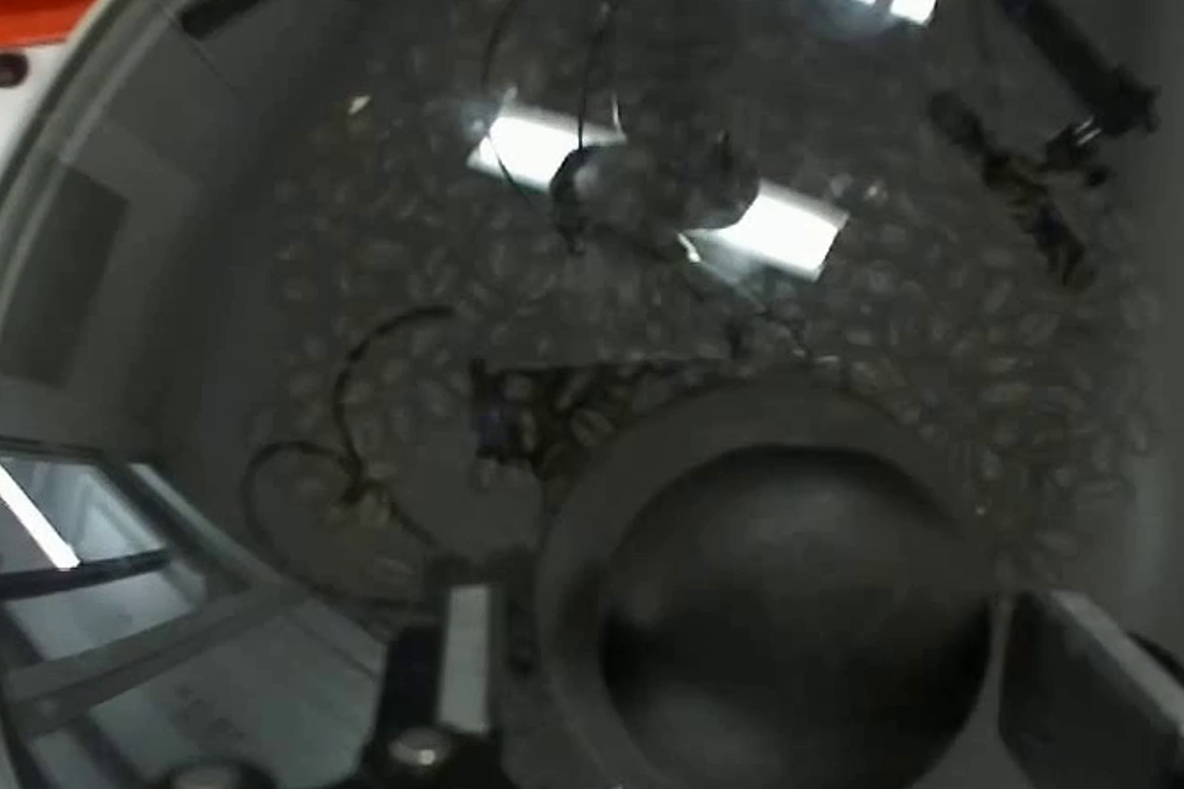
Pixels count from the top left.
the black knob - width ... 4.6 cm
